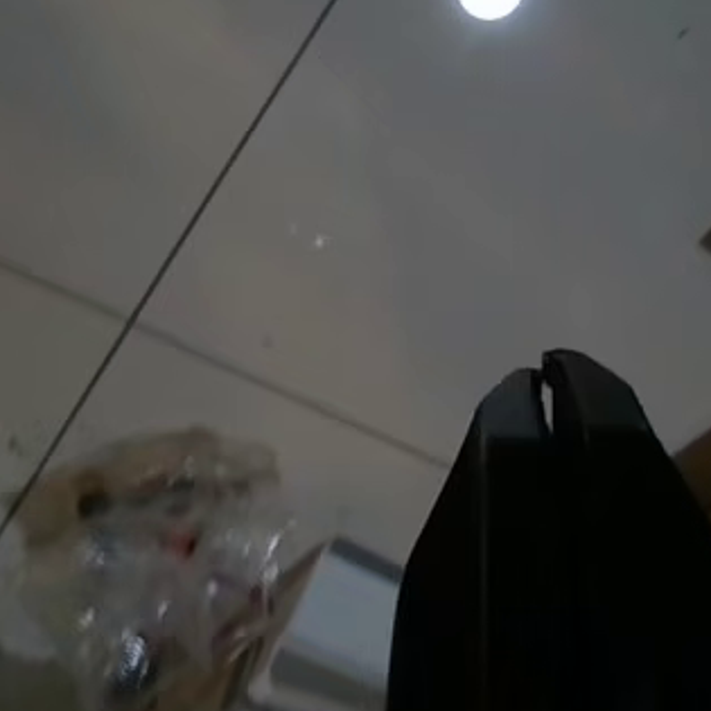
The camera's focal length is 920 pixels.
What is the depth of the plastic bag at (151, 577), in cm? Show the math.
True span ≈ 21.0 cm
Edges: (25, 607), (280, 548)
Apparent span = √((280 − 25)² + (607 − 548)²) = 262 px
Distance = focal length × true span ÷ apparent span = 920 × 21.0 ÷ 262 = 73.7 cm
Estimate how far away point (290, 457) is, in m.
0.77
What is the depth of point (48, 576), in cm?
73.9
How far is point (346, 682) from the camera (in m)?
0.80
